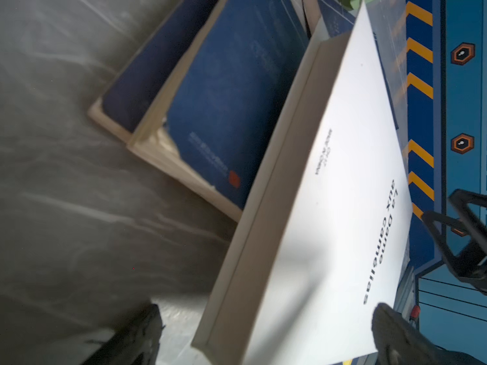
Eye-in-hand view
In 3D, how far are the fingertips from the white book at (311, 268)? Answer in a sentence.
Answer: I estimate 1.1 inches.
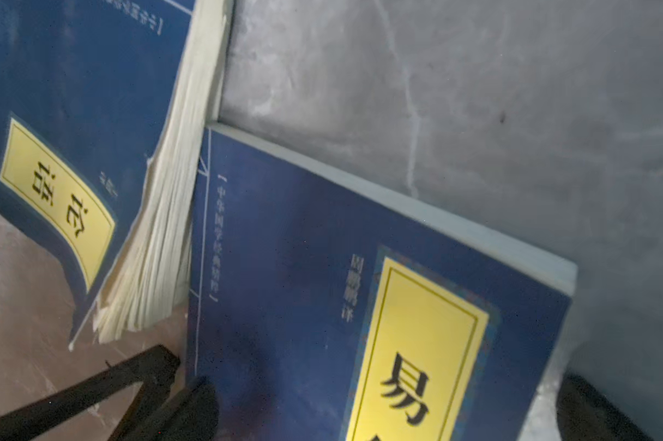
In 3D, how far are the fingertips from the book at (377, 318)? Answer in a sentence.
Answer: I estimate 0.7 inches.
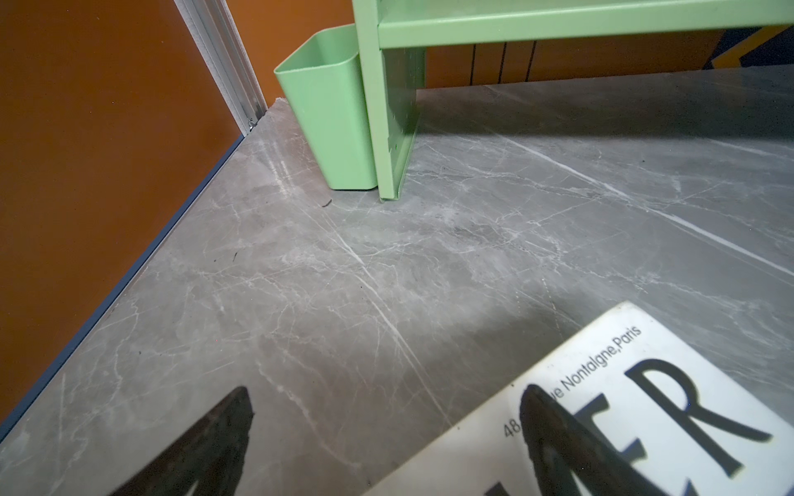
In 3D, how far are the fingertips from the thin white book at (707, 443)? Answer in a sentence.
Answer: I estimate 4.1 inches.
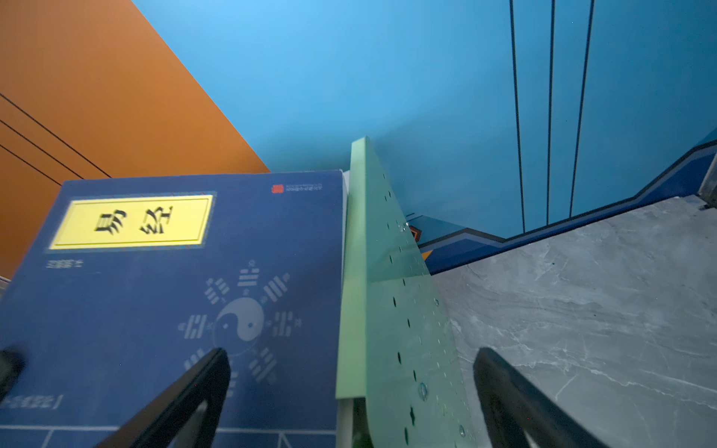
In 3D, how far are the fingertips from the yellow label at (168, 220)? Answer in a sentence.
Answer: I estimate 5.4 inches.
